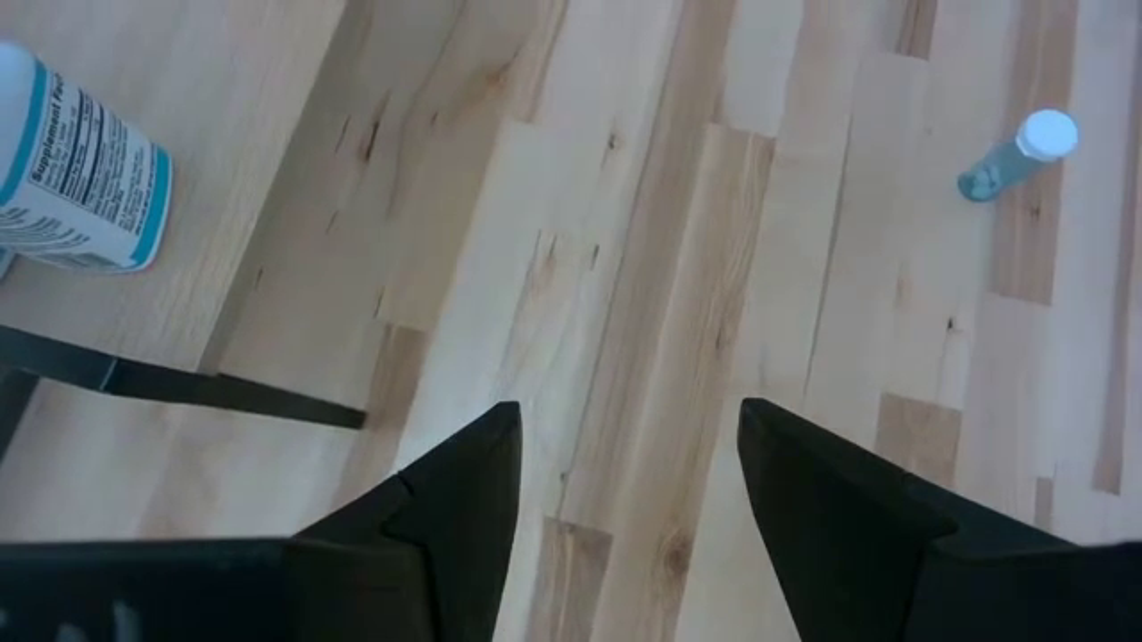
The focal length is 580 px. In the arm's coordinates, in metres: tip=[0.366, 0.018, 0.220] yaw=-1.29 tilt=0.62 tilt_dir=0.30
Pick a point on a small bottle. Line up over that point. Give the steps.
Small bottle: pixel (1044, 141)
Spot straight below the gripper: (602, 469)
Error right in the image ≈ 0.231 m
Error up in the image ≈ 0.163 m
Image right, in the arm's axes = (cos(yaw), sin(yaw)) = (cos(-1.29), sin(-1.29)) = (0.277, -0.961)
Image up, in the arm's axes = (-sin(yaw), cos(yaw)) = (0.961, 0.277)
Move = error right · image right + error up · image up = 0.231 · (0.277, -0.961) + 0.163 · (0.961, 0.277) = (0.221, -0.177) m
Goal = tip + move = (0.366, 0.018) + (0.221, -0.177) = (0.587, -0.159) m
Distance to move = √(0.221² + (-0.177)²) = 0.283 m
Lined up before the move (within 0.02 m)? 0.283 ≥ 0.02, so no
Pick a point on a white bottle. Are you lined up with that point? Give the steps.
White bottle: pixel (84, 170)
Spot straight below the gripper: (602, 469)
Error right in the image ≈ -0.159 m
Error up in the image ≈ 0.080 m
Image right, in the arm's axes = (cos(yaw), sin(yaw)) = (cos(-1.29), sin(-1.29)) = (0.277, -0.961)
Image up, in the arm's axes = (-sin(yaw), cos(yaw)) = (0.961, 0.277)
Move = error right · image right + error up · image up = -0.159 · (0.277, -0.961) + 0.080 · (0.961, 0.277) = (0.033, 0.175) m
Goal = tip + move = (0.366, 0.018) + (0.033, 0.175) = (0.399, 0.193) m
Distance to move = √(0.033² + 0.175²) = 0.178 m
Lined up (within 0.02 m)? 0.178 ≥ 0.02, so no
